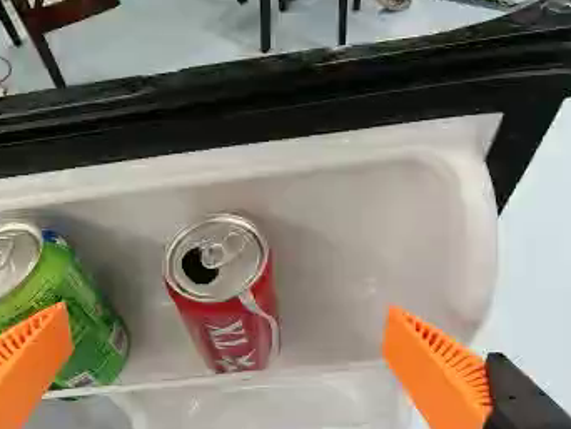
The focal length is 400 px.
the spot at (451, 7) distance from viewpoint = 79.7 inches
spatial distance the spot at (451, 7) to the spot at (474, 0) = 4.9 inches
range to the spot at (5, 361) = 4.8 inches
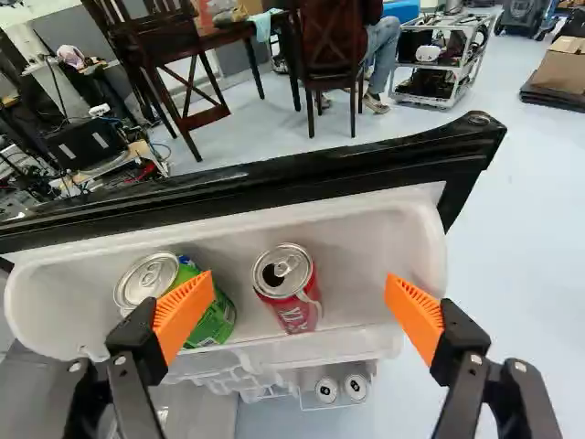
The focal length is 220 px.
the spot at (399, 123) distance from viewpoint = 70.1 inches
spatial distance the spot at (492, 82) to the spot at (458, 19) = 33.4 inches
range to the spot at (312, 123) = 69.2 inches
